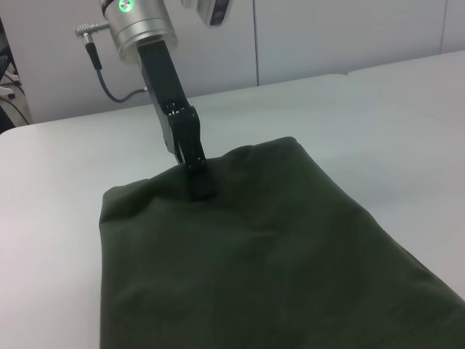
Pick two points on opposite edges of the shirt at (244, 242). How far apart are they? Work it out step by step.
Actual size: about 25.2 cm
Opposite edges: (102, 242), (397, 242)
Apparent size = 397 - 102 = 295 px
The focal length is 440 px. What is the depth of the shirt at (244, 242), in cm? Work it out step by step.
Depth = focal length * actual size / apparent size = 440 * 25.2 / 295 = 37.6 cm
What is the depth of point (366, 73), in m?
0.805
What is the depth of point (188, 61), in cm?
77.1
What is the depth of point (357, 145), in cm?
54.8
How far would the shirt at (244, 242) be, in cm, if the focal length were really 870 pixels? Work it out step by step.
Depth = focal length * actual size / apparent size = 870 * 25.2 / 295 = 74.3 cm
